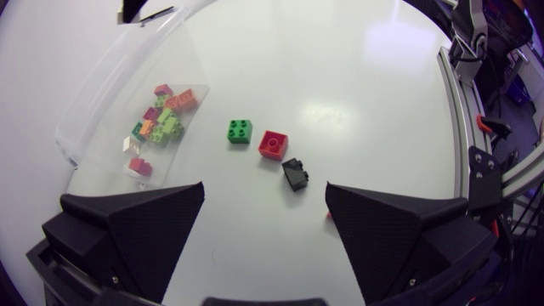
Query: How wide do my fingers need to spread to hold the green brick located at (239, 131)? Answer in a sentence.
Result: Width-wise, the green brick located at (239, 131) comes in at 3.6cm.
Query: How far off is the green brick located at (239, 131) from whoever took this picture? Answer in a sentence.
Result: Measured from the camera, the green brick located at (239, 131) is 28.3cm away.
